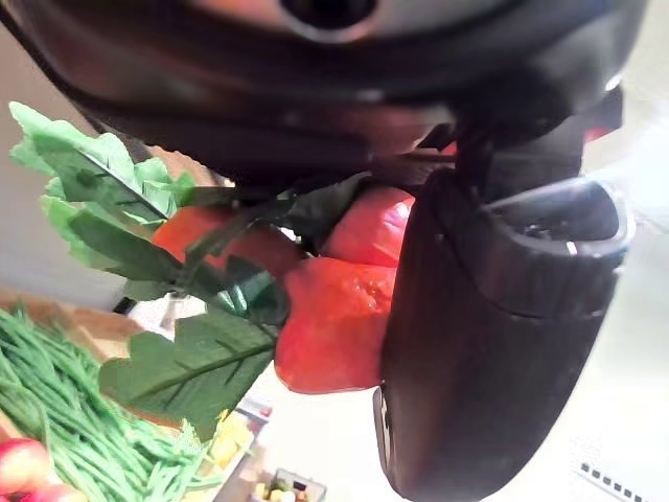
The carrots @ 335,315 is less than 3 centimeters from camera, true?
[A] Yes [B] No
[B] No
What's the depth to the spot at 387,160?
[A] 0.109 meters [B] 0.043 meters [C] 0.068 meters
[C] 0.068 meters
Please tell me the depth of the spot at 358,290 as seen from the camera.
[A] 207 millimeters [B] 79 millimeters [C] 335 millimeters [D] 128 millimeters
[B] 79 millimeters
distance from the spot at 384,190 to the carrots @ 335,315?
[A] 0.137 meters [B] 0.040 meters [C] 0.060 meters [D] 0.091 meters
[B] 0.040 meters
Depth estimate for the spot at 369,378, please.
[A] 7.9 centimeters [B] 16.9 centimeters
[A] 7.9 centimeters
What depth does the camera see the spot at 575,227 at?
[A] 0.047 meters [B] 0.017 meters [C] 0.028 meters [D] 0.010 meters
[A] 0.047 meters
